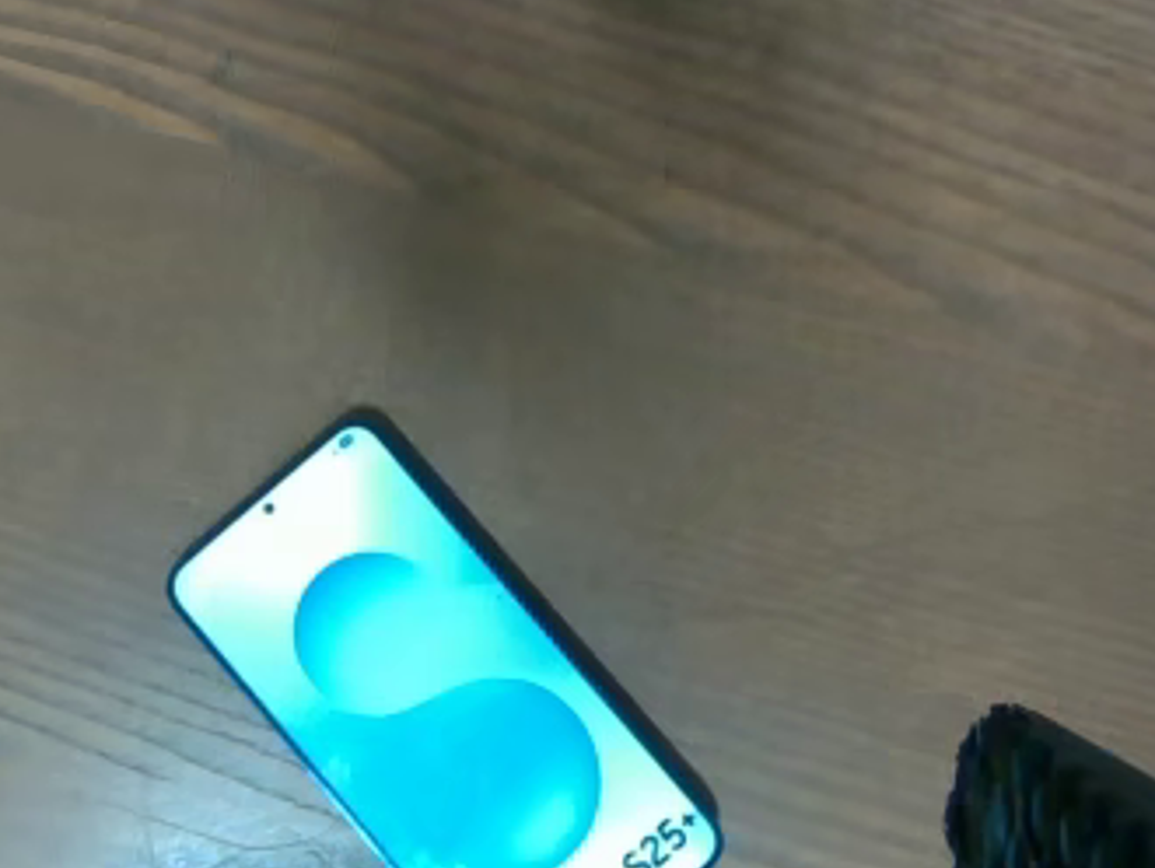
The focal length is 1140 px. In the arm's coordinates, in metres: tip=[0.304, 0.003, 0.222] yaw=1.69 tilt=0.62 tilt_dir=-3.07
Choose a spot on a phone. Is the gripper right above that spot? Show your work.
Phone: pixel (460, 722)
Where the gripper would land: (415, 627)
Error right in the image ≈ 0.013 m
Error up in the image ≈ -0.025 m
Image right, in the arm's axes = (cos(yaw), sin(yaw)) = (cos(1.69), sin(1.69)) = (-0.119, 0.993)
Image up, in the arm's axes = (-sin(yaw), cos(yaw)) = (-0.993, -0.119)
Move = error right · image right + error up · image up = 0.013 · (-0.119, 0.993) + (-0.025) · (-0.993, -0.119) = (0.023, 0.016) m
New position = tip + move = (0.304, 0.003) + (0.023, 0.016) = (0.327, 0.019) m
Distance to move = √(0.023² + 0.016²) = 0.028 m
Lined up (within 0.02 m)? 0.028 ≥ 0.02, so no
